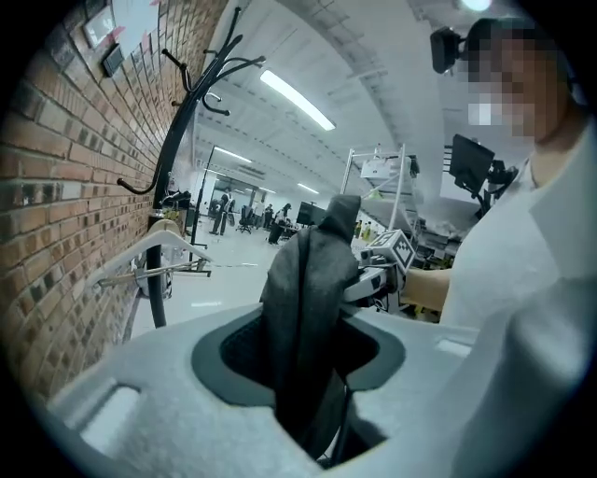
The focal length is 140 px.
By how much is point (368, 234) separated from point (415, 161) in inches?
49.45

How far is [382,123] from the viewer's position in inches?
59.62

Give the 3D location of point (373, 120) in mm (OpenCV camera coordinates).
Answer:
(1159, -1819, 1663)

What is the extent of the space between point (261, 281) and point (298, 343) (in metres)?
2.229

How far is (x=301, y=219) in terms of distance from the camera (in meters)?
4.264

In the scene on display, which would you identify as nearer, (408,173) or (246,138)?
(408,173)

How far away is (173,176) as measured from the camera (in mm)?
1903

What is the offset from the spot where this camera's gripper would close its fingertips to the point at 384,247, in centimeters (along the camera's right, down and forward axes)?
(15.3, -3.4, 13.1)

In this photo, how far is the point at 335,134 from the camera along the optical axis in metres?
2.377

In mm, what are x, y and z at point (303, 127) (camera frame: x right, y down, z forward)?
(93, -2224, 2412)

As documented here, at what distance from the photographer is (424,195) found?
9.274 feet

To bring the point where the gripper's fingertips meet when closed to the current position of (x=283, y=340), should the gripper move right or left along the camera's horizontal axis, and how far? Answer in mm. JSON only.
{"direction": "left", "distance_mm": 20}

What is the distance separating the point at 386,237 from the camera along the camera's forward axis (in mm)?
273

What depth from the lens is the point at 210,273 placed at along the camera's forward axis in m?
1.768

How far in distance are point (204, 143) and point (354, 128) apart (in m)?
4.587

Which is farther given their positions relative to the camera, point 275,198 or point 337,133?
point 275,198

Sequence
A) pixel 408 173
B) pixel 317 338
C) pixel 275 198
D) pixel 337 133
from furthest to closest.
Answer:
pixel 275 198
pixel 337 133
pixel 408 173
pixel 317 338

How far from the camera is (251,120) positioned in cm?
245.3

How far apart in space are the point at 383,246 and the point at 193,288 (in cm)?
192.9

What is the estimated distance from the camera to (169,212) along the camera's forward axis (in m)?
1.328

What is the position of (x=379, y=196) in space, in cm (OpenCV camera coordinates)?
(80.3, -41.4, 127.2)

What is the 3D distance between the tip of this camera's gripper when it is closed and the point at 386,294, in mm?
222

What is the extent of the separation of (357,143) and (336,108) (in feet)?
3.043

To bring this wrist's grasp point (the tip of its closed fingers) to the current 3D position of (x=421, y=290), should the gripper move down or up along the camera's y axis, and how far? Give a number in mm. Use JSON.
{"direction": "down", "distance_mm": 61}

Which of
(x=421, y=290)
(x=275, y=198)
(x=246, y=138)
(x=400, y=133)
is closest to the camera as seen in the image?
(x=421, y=290)

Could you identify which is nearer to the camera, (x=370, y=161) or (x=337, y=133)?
(x=370, y=161)

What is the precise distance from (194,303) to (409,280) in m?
1.747
